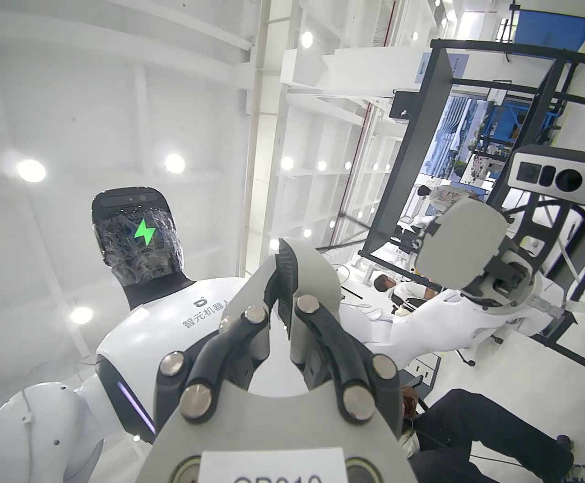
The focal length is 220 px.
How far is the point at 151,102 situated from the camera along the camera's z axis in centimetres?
221.6

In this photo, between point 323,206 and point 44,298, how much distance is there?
4394 millimetres

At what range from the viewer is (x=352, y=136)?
4.286 m

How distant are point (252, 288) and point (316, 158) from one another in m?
4.087

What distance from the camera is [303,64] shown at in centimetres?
246.0

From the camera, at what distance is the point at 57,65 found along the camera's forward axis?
165.3 centimetres

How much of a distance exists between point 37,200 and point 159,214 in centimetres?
261.8

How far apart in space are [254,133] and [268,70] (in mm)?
782

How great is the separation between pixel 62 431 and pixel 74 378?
368.1 centimetres

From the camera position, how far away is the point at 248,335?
8.2cm

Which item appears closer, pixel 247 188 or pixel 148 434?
pixel 148 434

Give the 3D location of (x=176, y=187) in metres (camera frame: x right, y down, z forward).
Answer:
(-1.346, -0.727, 2.760)

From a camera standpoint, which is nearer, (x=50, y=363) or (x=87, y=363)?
(x=50, y=363)

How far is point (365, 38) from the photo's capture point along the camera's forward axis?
326.9 centimetres

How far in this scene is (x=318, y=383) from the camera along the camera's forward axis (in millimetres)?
81

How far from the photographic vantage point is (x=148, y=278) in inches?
17.91

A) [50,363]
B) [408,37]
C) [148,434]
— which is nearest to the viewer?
[148,434]

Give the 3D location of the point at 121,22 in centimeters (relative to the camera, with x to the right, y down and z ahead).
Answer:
(-148.7, -209.5, 178.4)

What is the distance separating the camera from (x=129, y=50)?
1914mm

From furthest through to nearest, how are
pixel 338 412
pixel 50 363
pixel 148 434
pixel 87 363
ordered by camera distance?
pixel 87 363, pixel 50 363, pixel 148 434, pixel 338 412

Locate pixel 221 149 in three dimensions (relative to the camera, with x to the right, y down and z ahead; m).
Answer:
(-0.833, -1.302, 2.964)

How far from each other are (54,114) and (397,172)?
2.841m
